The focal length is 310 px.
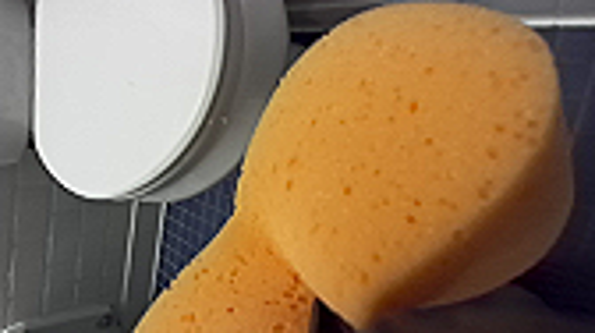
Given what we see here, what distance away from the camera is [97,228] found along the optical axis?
966mm

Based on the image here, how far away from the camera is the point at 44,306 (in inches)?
35.01

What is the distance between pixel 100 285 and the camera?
3.351 feet

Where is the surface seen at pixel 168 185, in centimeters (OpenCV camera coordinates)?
(-13.4, 1.8, 34.2)

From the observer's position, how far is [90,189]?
0.38 meters

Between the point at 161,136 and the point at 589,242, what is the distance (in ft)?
1.93

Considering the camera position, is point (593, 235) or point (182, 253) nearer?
point (593, 235)

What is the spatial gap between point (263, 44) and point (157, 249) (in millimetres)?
1076

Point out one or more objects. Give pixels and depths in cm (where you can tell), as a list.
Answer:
- lid (125, 90): 33.5 cm
- orange sponge (398, 161)

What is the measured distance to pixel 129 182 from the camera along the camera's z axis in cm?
33.0

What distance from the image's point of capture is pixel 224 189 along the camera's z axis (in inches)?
36.87

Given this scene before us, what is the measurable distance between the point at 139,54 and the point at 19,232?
0.78 m

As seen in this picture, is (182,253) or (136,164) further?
(182,253)

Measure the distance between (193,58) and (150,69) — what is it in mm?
59

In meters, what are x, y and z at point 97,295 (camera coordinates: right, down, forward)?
(-0.636, 0.420, 1.021)

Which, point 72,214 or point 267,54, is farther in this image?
point 72,214

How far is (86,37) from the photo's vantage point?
0.38 metres

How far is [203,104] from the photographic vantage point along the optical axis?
10.77 inches
